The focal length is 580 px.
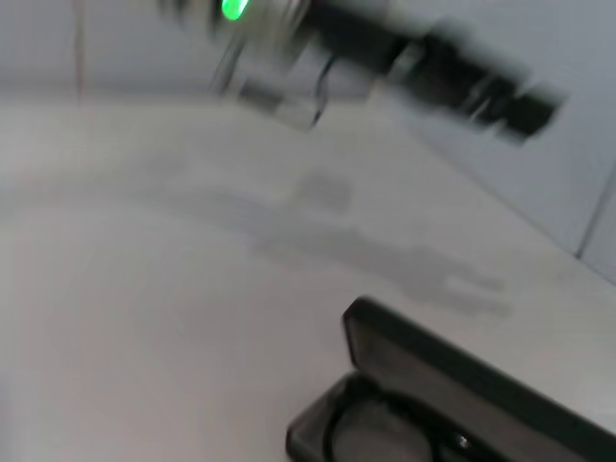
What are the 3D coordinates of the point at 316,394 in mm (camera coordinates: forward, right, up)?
(326, 1, -90)

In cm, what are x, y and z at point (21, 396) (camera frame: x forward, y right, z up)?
(29.2, -14.5, -8.1)

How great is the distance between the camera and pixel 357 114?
2.267ft

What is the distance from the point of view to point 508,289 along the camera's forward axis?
1.467ft

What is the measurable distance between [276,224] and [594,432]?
276mm

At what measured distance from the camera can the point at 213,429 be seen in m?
0.297

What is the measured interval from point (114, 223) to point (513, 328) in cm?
29.1

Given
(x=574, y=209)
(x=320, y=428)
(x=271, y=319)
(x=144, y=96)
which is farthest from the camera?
(x=144, y=96)

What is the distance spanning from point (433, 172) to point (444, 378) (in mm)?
362

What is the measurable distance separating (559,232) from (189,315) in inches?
13.25

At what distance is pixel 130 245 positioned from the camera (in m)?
0.402

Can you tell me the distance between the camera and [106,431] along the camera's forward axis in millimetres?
285

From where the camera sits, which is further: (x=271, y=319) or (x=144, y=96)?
(x=144, y=96)

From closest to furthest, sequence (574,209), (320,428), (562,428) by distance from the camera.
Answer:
(562,428) < (320,428) < (574,209)

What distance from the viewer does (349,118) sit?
67.4cm

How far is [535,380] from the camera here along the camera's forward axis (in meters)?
0.368

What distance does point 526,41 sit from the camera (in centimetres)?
52.8

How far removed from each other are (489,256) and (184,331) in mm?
262

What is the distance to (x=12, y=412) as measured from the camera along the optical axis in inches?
11.17

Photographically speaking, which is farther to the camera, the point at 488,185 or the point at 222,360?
the point at 488,185

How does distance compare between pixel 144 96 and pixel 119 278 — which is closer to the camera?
pixel 119 278

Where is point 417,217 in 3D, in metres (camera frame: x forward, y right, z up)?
(0.512, 0.090, 0.014)

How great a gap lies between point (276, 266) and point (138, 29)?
36.0 centimetres
